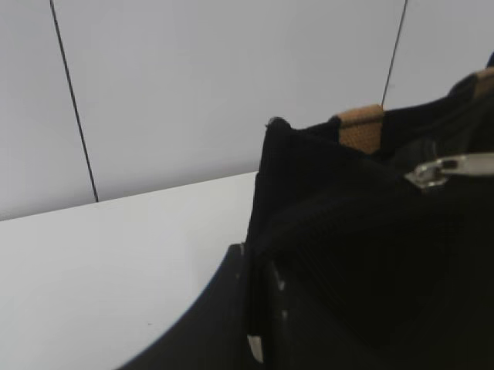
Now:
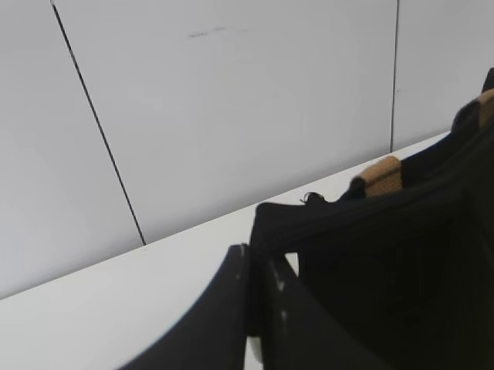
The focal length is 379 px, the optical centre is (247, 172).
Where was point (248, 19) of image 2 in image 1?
out of view
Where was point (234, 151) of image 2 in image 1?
[210, 119]
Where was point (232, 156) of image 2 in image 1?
[207, 124]
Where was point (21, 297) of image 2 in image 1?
out of view
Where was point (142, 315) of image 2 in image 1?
[77, 274]
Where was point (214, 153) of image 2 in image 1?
[189, 117]
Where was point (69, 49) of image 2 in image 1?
out of view
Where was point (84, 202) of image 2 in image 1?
[35, 142]
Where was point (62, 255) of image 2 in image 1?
[1, 196]
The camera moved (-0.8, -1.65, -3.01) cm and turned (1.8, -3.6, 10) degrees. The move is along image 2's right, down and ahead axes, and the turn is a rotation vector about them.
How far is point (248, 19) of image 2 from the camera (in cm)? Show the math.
In image 1: out of view, so can't triangulate
Depth ≈ 42.5 cm
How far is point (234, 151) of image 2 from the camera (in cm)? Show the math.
In image 1: (210, 119)
Lens distortion: small
Without the rotation = (210, 119) rotated by (-1.8, 3.6, -10) degrees = (226, 136)
Parallax in y = 136 - 151 = -15 px
Pixels from centre = 136 - 172 = -36 px
Depth = (focal length × move down - pixels from centre × move ahead) / parallax = (379 × (-1.65) - (-36) × (-3.01)) / (-15) = (-625.35 - 108.36) / (-15) = -733.71 / (-15) = 48.9 cm
